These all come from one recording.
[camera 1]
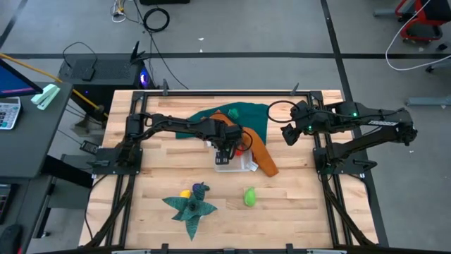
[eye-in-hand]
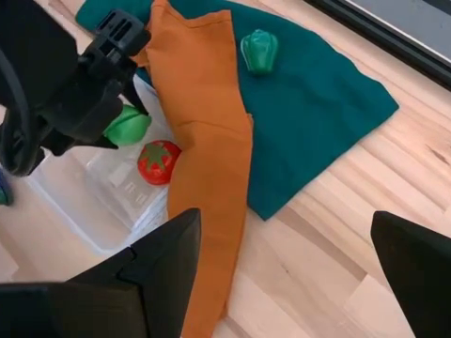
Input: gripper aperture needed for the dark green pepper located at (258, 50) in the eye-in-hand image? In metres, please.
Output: 0.048
